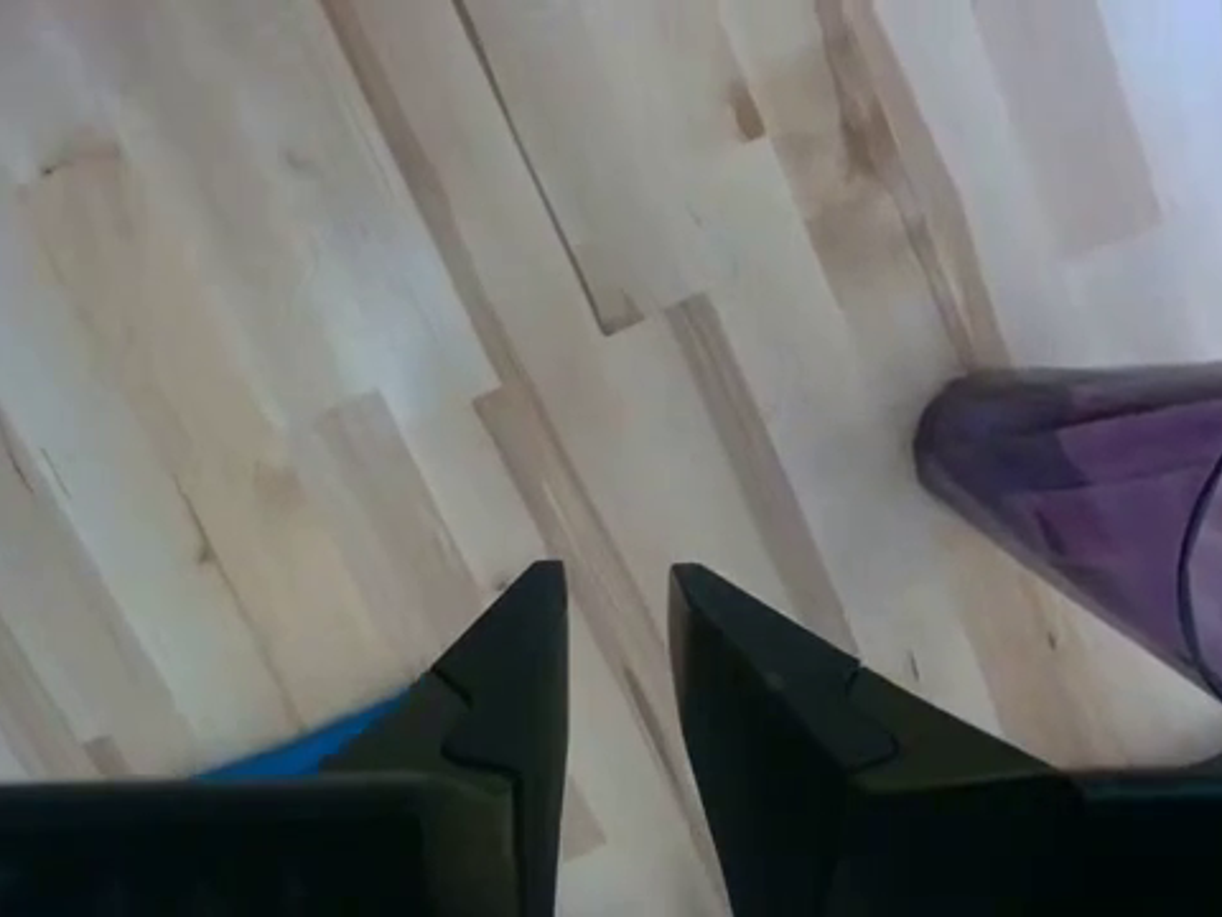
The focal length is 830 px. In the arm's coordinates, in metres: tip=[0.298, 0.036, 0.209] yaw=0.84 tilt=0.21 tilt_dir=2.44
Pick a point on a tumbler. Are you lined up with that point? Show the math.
Tumbler: at (1174, 510)
Where the gripper would land: (586, 421)
Gap right in the image ≈ 0.140 m
Gap up in the image ≈ -0.006 m
Image right, in the arm's axes = (cos(yaw), sin(yaw)) = (cos(0.84), sin(0.84)) = (0.667, 0.745)
Image up, in the arm's axes = (-sin(yaw), cos(yaw)) = (-0.745, 0.667)
Move = gap right × image right + gap up × image up = 0.140 × (0.667, 0.745) + (-0.006) × (-0.745, 0.667) = (0.098, 0.100) m
New position = tip + move = (0.298, 0.036) + (0.098, 0.100) = (0.396, 0.136) m
Length of the move = √(0.098² + 0.100²) = 0.140 m
Lined up (within 0.02 m)? 0.140 ≥ 0.02, so no
